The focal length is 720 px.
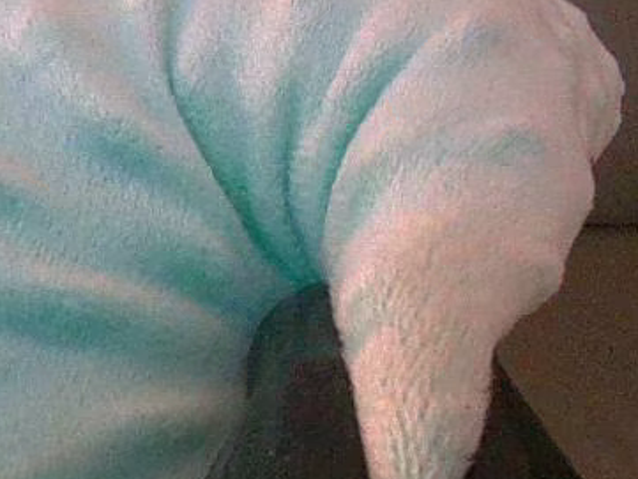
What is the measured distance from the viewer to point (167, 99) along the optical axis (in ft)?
0.337

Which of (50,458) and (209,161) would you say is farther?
(209,161)

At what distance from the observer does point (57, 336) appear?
8.3 cm

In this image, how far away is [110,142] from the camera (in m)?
0.097

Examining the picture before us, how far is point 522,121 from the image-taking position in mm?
88

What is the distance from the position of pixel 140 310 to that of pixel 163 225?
0.012m

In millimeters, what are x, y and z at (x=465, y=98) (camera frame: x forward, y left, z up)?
(89, -18, 17)

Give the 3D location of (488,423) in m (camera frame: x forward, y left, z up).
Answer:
(0.064, -0.015, -0.017)

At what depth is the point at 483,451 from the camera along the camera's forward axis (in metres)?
0.062

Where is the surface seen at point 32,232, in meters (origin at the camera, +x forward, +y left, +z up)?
(0.088, 0.036, 0.001)

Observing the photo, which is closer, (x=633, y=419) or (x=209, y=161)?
(x=209, y=161)

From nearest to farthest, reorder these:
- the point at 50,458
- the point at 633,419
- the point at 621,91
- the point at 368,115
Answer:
the point at 50,458
the point at 368,115
the point at 621,91
the point at 633,419

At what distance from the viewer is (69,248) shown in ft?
0.292

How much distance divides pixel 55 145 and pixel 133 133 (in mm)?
10

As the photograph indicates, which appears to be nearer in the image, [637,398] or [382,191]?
[382,191]

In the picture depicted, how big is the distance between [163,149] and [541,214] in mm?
51

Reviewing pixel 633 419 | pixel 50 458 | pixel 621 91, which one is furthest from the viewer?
pixel 633 419

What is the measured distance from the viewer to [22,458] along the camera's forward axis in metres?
0.072

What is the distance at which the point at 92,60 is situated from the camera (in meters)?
0.104

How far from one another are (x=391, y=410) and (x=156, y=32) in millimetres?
73

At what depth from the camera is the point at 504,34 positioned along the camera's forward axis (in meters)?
0.101
